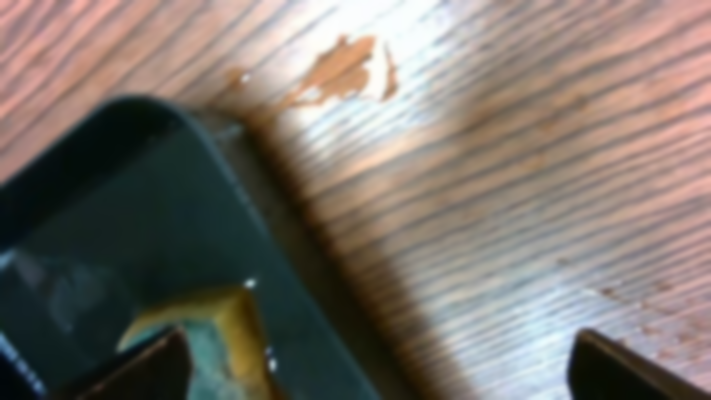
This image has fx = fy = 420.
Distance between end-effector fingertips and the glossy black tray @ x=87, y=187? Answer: 15.1 cm from the fingertips.
